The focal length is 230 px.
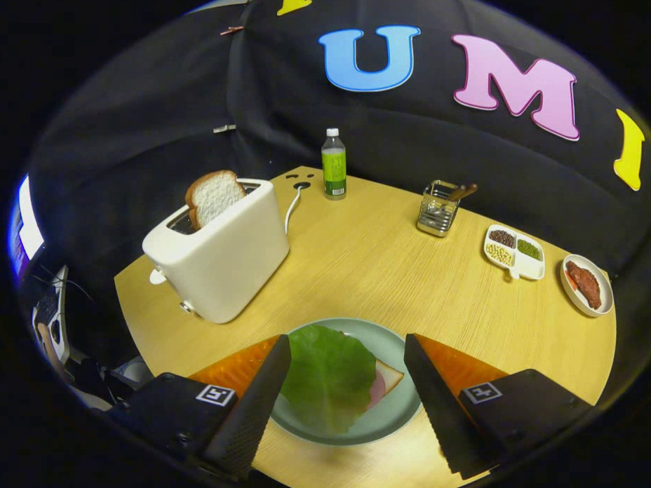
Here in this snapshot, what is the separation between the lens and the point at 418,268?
1.297ft

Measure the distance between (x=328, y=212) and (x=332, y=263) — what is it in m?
0.196

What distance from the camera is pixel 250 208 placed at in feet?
1.040

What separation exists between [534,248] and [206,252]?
633mm

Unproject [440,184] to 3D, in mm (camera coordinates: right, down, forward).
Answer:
(257, -160, 458)

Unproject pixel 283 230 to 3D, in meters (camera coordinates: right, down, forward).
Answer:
(-0.077, -0.028, 0.409)

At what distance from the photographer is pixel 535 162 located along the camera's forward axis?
1.174 ft

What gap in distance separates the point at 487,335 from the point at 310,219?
46.1 centimetres

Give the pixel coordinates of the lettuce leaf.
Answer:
[327, 375]

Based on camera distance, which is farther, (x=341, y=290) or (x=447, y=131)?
(x=447, y=131)

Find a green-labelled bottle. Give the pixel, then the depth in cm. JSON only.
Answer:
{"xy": [334, 165], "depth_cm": 54.4}

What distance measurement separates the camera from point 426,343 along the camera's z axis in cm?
11.7

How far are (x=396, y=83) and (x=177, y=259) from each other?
673 mm

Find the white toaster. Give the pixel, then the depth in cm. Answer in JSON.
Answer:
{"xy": [222, 259], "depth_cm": 29.2}

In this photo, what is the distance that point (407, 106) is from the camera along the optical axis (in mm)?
491

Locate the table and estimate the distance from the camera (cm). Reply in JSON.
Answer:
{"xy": [379, 270], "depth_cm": 40.1}

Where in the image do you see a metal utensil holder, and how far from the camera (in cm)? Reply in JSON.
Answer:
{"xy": [438, 209], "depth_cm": 42.3}

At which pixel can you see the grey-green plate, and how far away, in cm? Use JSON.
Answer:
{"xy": [386, 418], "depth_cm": 18.7}

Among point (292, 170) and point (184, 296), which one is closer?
point (184, 296)

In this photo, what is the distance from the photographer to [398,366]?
242 millimetres

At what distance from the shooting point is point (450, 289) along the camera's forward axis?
1.137 feet

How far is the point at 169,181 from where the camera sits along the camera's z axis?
2.425 feet

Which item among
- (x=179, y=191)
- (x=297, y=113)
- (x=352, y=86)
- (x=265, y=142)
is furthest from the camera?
(x=265, y=142)
